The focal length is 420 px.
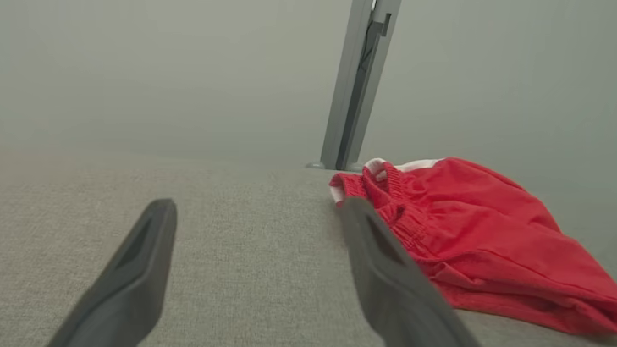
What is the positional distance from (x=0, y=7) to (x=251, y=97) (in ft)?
1.350

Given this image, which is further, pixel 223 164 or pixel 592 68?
pixel 592 68

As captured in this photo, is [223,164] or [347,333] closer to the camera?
[347,333]

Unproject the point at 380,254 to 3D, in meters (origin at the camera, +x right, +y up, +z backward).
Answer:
(0.014, -0.016, -0.084)

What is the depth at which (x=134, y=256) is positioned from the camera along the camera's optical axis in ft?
0.259

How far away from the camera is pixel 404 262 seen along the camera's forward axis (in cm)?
8.3

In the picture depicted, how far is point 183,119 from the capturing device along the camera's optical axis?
697 millimetres

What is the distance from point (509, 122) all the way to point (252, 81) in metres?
0.448

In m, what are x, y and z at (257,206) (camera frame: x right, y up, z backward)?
(-0.043, -0.028, -0.351)

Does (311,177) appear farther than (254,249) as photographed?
Yes

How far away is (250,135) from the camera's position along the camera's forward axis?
2.366ft

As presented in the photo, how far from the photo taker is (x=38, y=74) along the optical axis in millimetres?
641

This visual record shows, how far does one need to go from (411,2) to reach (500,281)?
504 millimetres

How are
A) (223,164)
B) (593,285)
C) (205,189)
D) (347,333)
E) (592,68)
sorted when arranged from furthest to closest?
(592,68) > (223,164) > (205,189) > (593,285) > (347,333)

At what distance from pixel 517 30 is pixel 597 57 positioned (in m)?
0.148

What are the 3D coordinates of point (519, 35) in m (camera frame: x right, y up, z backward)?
(0.328, 0.217, -0.683)

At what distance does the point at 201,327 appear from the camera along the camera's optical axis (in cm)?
22.5

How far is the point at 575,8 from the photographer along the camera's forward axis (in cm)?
66.9

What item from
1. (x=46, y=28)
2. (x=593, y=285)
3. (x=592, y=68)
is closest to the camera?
(x=593, y=285)

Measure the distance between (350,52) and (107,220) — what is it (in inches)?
19.27

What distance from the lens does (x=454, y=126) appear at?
75.1cm

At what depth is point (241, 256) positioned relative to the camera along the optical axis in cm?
28.3

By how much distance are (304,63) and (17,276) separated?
0.524 meters
